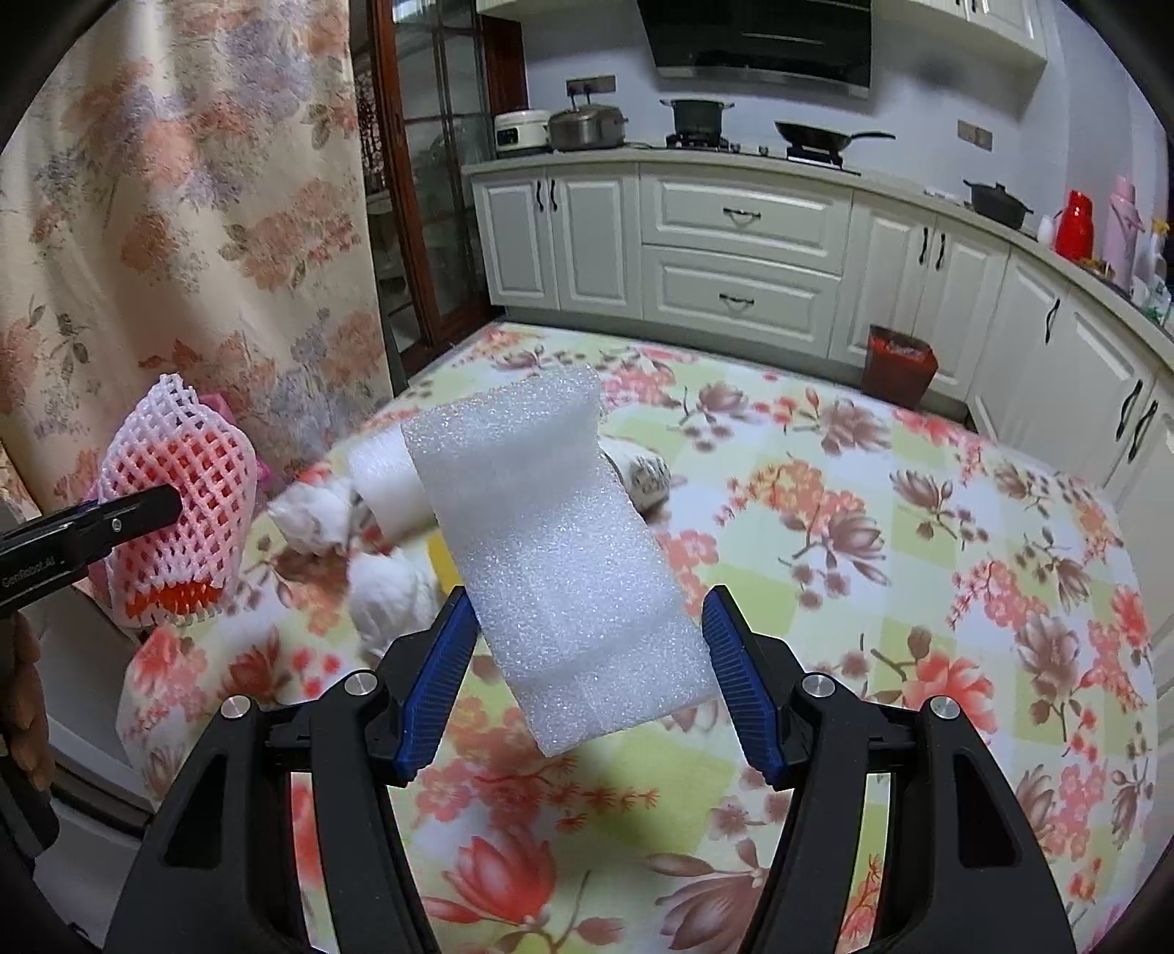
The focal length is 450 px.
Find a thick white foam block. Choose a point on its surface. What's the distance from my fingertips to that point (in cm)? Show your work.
Where the fingertips would meet: at (593, 609), depth: about 12.9 cm
Thick white foam block: at (593, 637), depth: about 10.3 cm
Ahead = object depth - fingertip depth = 10.3 - 12.9 = -2.6 cm
Right of the fingertips: about 0.0 cm
Down from the fingertips: about 0.0 cm
Distance = sqrt(ahead^2 + right^2 + down^2) = sqrt((-2.6)^2 + 0.0^2 + 0.0^2) = 2.6 cm
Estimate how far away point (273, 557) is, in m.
0.288
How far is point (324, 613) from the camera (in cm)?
25.2
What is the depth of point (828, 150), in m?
1.108
